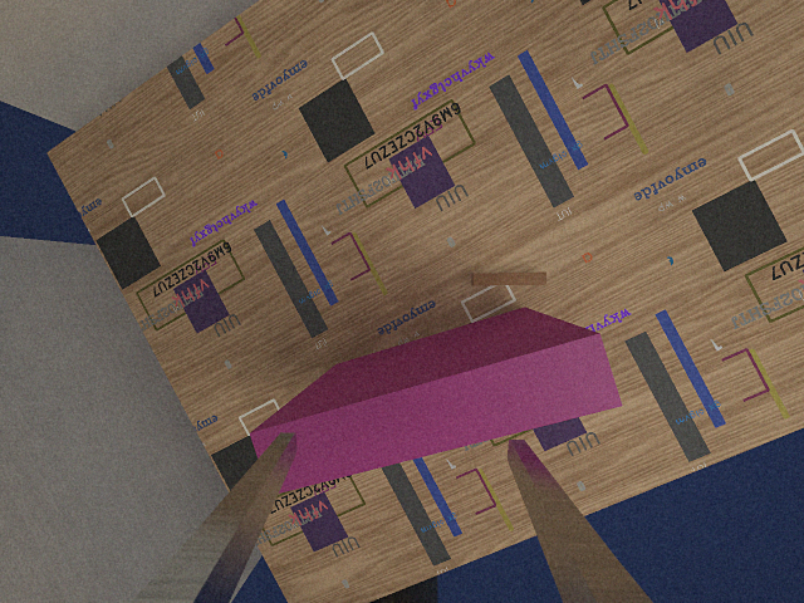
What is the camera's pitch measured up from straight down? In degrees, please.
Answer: 8°
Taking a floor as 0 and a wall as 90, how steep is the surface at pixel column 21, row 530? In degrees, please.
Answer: 90°
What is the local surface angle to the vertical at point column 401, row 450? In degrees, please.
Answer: 90°
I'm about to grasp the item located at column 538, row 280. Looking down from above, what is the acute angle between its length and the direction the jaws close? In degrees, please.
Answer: 2°
